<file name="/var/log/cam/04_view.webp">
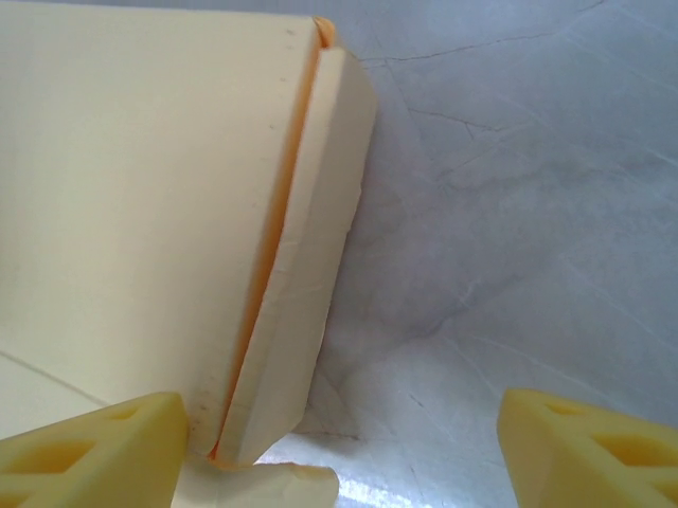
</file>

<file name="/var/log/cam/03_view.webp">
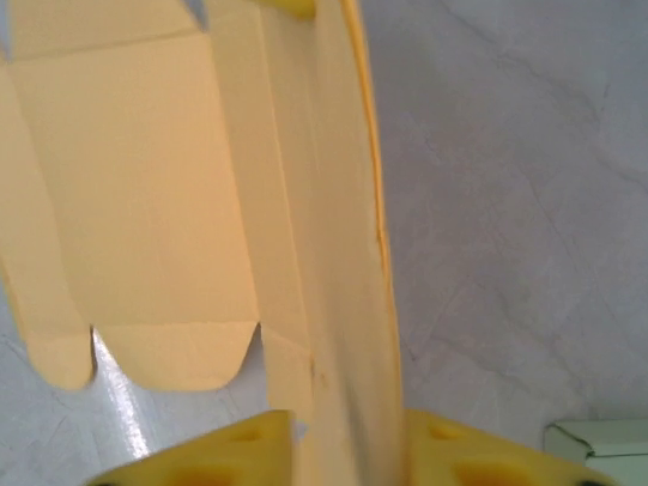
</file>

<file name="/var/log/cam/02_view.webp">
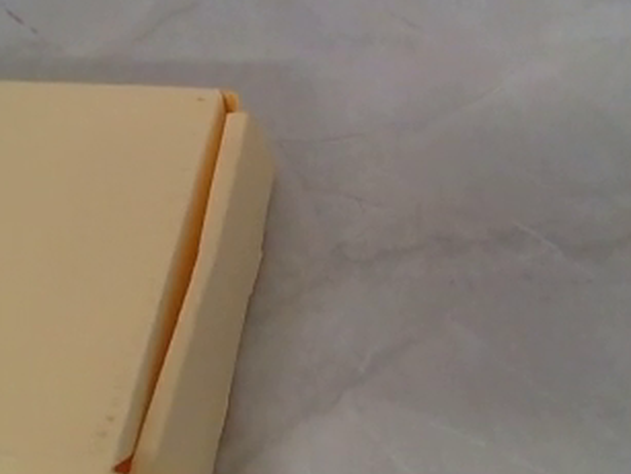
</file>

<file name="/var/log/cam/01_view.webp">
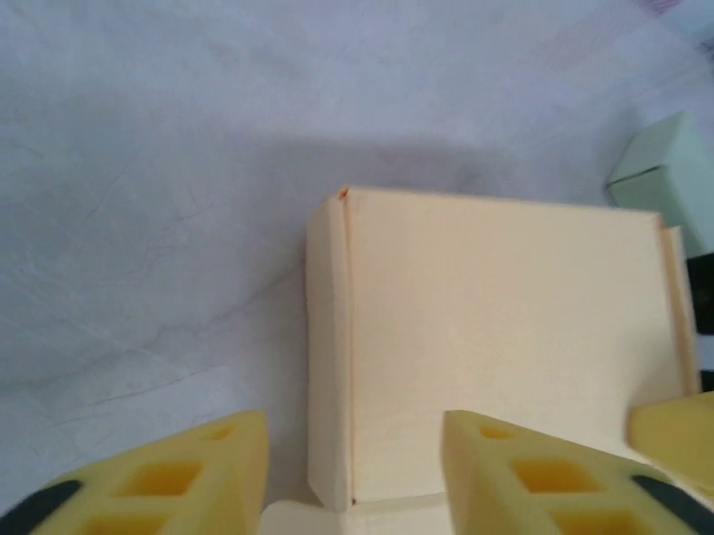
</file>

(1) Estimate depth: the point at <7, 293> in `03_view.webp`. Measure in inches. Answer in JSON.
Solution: {"estimate_in": 10.1}
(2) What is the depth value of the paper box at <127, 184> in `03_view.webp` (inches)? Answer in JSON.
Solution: {"estimate_in": 10.2}
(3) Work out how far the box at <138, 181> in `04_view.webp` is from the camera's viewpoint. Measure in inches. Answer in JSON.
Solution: {"estimate_in": 4.1}
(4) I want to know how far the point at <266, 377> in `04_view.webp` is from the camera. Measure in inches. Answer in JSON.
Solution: {"estimate_in": 3.7}
